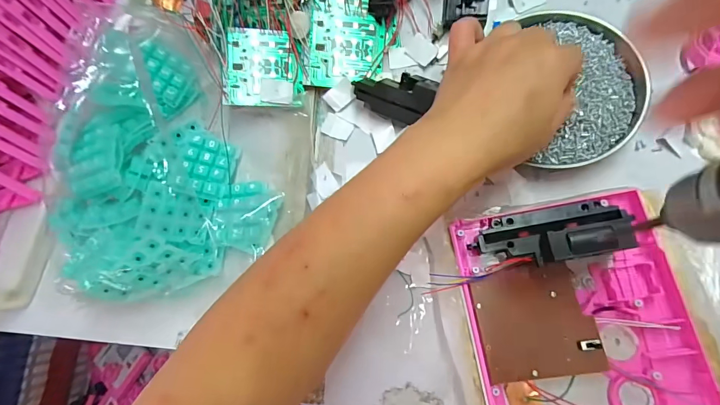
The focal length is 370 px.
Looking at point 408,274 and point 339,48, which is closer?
point 408,274

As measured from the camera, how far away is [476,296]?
0.267 meters

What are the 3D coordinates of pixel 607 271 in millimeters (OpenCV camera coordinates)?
(175, 49, 261)

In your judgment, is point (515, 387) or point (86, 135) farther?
point (86, 135)

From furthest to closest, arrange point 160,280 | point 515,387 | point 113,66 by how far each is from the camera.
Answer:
point 113,66 > point 160,280 > point 515,387

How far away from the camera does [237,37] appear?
345mm

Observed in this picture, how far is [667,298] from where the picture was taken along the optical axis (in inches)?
9.59

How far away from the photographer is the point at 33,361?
35.72 inches

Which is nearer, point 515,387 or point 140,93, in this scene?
point 515,387

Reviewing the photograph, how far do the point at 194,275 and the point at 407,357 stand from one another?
0.195 meters

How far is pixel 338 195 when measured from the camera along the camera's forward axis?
0.224m

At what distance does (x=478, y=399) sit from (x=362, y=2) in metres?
0.344

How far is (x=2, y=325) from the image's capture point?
38.2 cm

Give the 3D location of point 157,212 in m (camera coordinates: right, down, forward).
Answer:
(-0.179, 0.009, 0.327)

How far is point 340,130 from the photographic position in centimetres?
35.1

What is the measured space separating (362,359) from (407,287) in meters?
0.071

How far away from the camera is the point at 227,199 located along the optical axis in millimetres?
331

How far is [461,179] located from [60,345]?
1204mm

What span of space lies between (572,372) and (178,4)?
0.443 metres

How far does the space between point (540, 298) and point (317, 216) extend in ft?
0.549

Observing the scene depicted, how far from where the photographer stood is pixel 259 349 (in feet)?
0.620

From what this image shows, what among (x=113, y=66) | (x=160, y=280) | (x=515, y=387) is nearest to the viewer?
(x=515, y=387)

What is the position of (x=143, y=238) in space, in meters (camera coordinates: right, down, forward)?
(-0.166, 0.028, 0.284)
